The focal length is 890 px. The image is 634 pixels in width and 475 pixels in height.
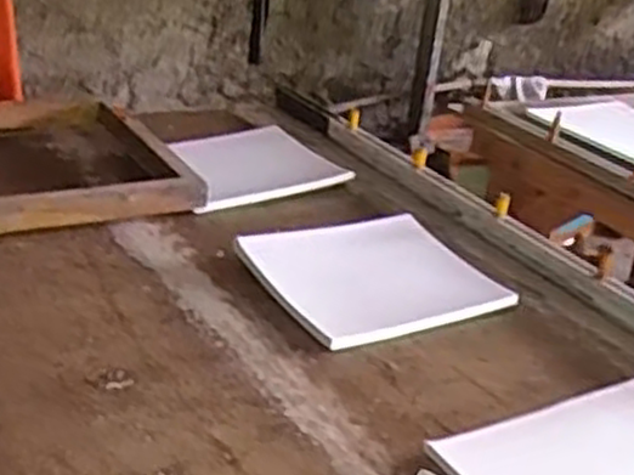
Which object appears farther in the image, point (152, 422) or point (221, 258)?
point (221, 258)

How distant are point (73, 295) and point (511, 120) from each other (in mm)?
1131

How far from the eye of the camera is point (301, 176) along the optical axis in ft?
4.479

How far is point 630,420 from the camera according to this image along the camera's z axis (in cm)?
84.6

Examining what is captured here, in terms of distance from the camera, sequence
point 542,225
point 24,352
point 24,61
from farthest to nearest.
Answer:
point 24,61
point 542,225
point 24,352

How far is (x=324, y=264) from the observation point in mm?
1105

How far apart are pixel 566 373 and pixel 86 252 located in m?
0.586

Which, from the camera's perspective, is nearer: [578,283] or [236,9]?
[578,283]

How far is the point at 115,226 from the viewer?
3.862 feet

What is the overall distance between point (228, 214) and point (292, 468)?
53.9 centimetres

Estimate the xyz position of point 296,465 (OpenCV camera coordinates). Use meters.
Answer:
(-0.018, 0.204, 0.782)

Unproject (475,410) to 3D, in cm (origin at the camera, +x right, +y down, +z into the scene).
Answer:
(16.1, 17.5, 90.0)

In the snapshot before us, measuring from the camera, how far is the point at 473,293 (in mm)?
1087

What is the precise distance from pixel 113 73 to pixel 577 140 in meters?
1.303

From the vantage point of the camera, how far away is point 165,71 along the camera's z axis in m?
2.535

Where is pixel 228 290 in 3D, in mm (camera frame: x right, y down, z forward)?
(-105, 64, 1049)

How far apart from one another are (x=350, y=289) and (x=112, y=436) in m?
0.375

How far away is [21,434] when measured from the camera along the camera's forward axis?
2.516 feet

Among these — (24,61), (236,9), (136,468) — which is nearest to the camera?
(136,468)

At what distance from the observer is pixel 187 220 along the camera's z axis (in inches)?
48.05

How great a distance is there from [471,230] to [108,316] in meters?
0.546

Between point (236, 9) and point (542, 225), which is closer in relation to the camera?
point (542, 225)

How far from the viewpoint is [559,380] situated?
0.957 m
